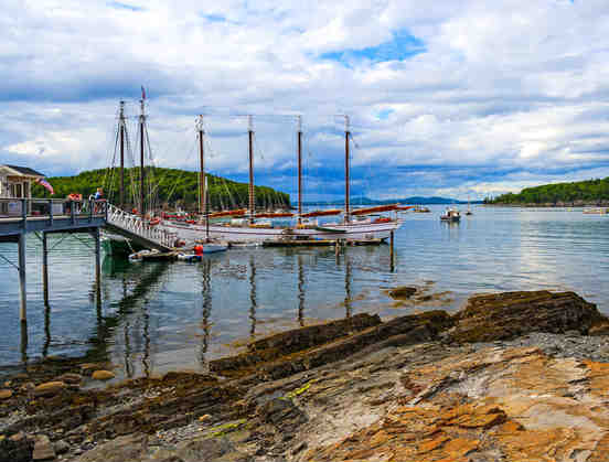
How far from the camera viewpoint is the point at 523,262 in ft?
151

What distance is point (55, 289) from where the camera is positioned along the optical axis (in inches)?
1272

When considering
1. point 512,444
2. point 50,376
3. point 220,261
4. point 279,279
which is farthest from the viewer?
point 220,261

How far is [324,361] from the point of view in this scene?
14587mm

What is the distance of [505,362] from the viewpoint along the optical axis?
39.1 feet

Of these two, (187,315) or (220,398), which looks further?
(187,315)

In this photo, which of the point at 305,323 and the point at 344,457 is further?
the point at 305,323

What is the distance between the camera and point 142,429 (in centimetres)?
1045

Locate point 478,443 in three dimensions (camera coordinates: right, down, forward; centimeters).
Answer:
(285, 350, 746)

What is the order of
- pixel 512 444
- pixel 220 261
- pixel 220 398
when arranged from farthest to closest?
1. pixel 220 261
2. pixel 220 398
3. pixel 512 444

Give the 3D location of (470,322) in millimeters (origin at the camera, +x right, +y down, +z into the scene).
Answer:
(7037, 3884, 19234)

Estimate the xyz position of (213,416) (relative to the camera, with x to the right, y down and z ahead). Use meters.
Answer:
(-2.13, 4.36, 10.98)

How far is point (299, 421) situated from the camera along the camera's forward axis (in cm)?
1005

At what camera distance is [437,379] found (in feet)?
36.9

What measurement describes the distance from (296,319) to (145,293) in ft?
42.3

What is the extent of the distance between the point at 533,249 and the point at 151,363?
55.0 meters

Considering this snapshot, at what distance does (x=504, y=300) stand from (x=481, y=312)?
2245 millimetres

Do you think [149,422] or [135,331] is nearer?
[149,422]

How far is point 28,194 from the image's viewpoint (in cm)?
3125

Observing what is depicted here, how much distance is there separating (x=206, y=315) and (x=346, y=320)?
28.2 ft

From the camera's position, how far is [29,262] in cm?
4747

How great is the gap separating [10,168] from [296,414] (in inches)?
1099

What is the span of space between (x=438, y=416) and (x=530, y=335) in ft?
34.9
